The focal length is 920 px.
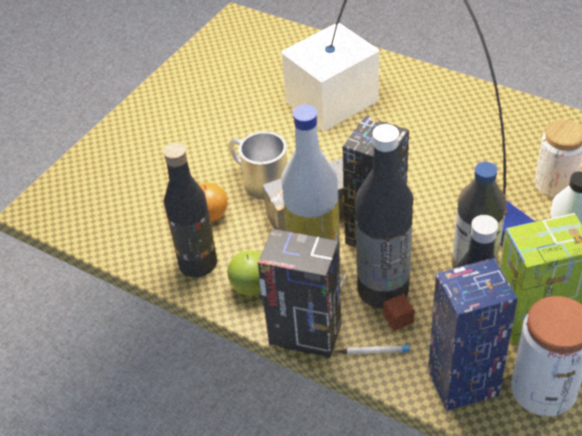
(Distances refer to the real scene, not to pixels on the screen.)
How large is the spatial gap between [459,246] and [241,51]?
66.5cm

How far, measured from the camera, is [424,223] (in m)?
1.413

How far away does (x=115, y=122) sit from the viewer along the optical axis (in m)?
1.625

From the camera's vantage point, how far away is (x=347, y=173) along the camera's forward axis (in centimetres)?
128.0

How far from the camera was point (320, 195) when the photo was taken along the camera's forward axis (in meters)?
1.207

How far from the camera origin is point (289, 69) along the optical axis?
5.115 ft

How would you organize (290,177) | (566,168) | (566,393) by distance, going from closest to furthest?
(566,393)
(290,177)
(566,168)

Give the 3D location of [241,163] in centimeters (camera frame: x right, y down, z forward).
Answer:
(-7.8, -8.5, 144.7)

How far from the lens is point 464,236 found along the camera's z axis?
1.272 m

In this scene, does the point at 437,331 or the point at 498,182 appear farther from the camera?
the point at 498,182

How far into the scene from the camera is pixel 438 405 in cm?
119.3

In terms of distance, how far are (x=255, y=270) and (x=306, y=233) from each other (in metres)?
0.098

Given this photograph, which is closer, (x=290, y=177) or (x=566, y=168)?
(x=290, y=177)

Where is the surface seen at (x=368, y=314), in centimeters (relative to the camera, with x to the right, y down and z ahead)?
(11.1, 13.8, 130.0)

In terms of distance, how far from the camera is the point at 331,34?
1576 millimetres

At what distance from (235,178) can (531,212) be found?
0.478 meters

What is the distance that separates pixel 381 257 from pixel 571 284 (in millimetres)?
248
